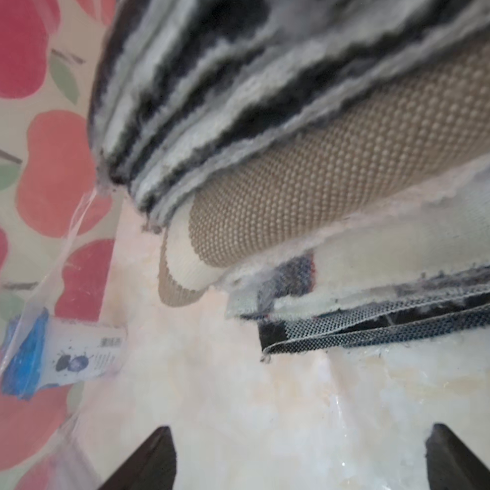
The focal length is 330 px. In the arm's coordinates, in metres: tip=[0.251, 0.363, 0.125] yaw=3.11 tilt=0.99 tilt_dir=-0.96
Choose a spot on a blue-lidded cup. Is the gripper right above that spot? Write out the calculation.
Blue-lidded cup: at (60, 360)
Going straight down, the gripper lands at: (437, 410)
Error right in the picture ≈ -0.389 m
Error up in the picture ≈ 0.019 m
Picture right, in the arm's axes = (cos(yaw), sin(yaw)) = (cos(3.11), sin(3.11)) = (-1.000, 0.032)
Picture up, in the arm's axes = (-sin(yaw), cos(yaw)) = (-0.032, -1.000)
Move = error right · picture right + error up · picture up = -0.389 · (-1.000, 0.032) + 0.019 · (-0.032, -1.000) = (0.388, -0.031) m
New position = tip + move = (0.251, 0.363) + (0.388, -0.031) = (0.639, 0.332) m
Distance to move = √(0.388² + (-0.031)²) = 0.389 m
Lined up (within 0.02 m)? 0.389 ≥ 0.02, so no
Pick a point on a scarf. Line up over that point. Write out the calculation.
Scarf: at (333, 71)
Going straight down, the gripper lands at: (437, 410)
Error right in the picture ≈ 0.035 m (measured in the arm's xy plane; from this camera angle, the point appears left of the landing spot)
Error up in the picture ≈ 0.081 m
Picture right, in the arm's axes = (cos(yaw), sin(yaw)) = (cos(3.11), sin(3.11)) = (-1.000, 0.032)
Picture up, in the arm's axes = (-sin(yaw), cos(yaw)) = (-0.032, -1.000)
Move = error right · picture right + error up · picture up = 0.035 · (-1.000, 0.032) + 0.081 · (-0.032, -1.000) = (-0.038, -0.080) m
New position = tip + move = (0.251, 0.363) + (-0.038, -0.080) = (0.213, 0.283) m
Distance to move = √((-0.038)² + (-0.080)²) = 0.089 m
Lined up before moving (within 0.02 m)? 0.089 ≥ 0.02, so no
